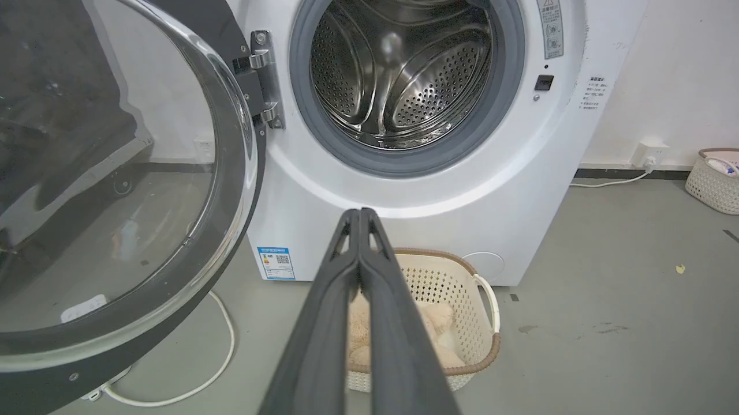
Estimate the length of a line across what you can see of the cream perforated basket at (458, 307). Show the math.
Physical size ≈ 23.2 cm
Endpoints: (434, 251), (484, 368)
Apparent size = √((484 − 434)² + (368 − 251)²) = 127 px
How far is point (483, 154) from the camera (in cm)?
48.3
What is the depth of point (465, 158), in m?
0.49
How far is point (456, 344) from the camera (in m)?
0.56
